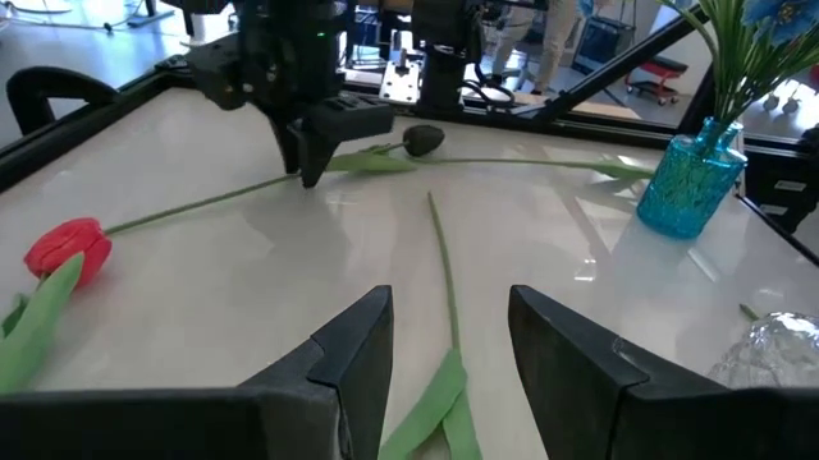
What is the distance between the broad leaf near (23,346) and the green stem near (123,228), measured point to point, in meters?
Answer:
Around 0.12 m
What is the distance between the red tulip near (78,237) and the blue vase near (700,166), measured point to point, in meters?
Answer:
Around 0.47 m
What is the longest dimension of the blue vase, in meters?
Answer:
Around 0.11 m
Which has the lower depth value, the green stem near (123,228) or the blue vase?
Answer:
The green stem
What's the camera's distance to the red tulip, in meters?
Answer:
Around 0.25 m
